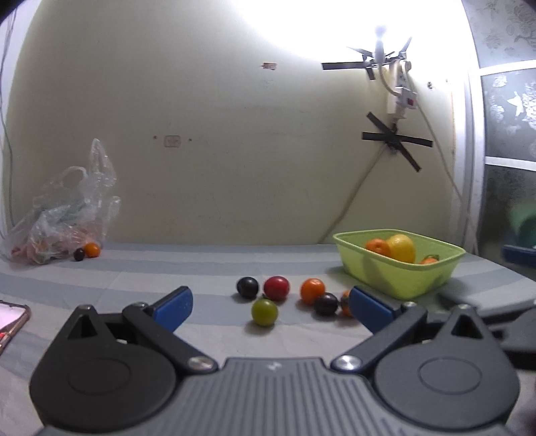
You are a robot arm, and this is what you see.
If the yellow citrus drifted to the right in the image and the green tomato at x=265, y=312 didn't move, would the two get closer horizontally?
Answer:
No.
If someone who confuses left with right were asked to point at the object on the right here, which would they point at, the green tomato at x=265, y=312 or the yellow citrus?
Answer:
The green tomato.
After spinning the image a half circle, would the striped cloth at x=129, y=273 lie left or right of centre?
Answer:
Right.
